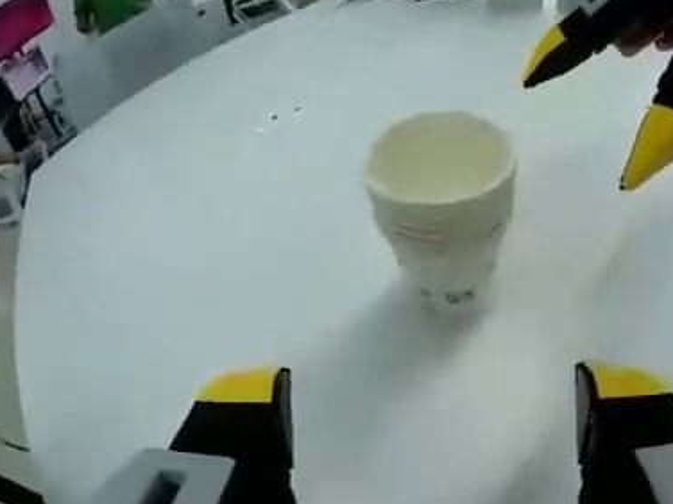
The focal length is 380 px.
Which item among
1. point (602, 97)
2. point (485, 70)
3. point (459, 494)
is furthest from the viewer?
point (485, 70)

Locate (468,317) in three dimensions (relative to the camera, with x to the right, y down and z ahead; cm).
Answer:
(8.4, 4.4, 23.4)

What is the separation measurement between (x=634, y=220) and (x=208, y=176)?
0.447 meters

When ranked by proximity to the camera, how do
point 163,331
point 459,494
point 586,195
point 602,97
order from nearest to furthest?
point 459,494
point 586,195
point 163,331
point 602,97

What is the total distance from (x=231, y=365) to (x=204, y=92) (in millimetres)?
572

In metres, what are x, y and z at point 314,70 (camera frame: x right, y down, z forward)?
(-0.048, -0.295, 0.576)

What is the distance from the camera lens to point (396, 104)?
432 mm

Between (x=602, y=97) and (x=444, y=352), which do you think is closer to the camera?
(x=444, y=352)

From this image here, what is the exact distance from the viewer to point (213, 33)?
7.361ft

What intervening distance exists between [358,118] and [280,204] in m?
0.154

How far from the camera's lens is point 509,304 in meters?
0.230

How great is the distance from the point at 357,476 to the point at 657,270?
0.809 feet

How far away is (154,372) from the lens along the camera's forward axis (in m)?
0.273

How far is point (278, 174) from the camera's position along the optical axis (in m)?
0.396

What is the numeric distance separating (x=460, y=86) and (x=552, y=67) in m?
0.240

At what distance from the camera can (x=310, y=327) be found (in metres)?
0.265

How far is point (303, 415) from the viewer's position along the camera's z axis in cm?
22.4

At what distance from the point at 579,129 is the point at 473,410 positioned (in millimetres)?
306

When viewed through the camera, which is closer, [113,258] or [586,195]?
[586,195]

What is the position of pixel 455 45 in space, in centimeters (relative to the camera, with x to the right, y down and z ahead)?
(18.2, -33.5, 52.4)

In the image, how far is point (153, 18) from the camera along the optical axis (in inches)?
30.58

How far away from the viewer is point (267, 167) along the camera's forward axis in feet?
1.349

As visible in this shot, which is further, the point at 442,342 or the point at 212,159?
the point at 212,159
